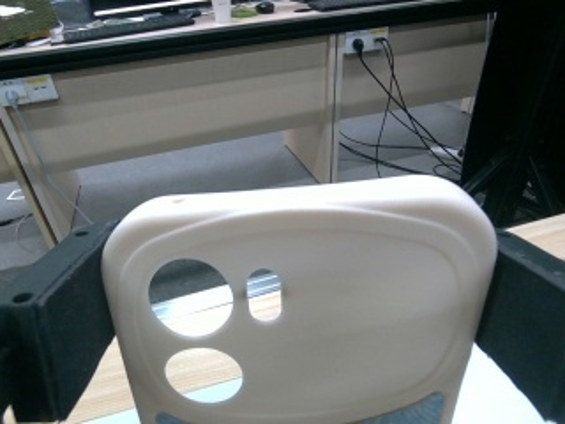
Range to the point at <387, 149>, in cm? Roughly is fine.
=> 206 cm
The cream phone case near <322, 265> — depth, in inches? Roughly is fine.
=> 3 in
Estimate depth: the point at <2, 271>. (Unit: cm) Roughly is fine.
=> 143 cm
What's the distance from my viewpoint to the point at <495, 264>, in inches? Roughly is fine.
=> 3 in
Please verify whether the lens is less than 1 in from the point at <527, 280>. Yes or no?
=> no
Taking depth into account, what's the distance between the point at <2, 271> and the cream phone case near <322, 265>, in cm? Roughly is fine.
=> 176 cm
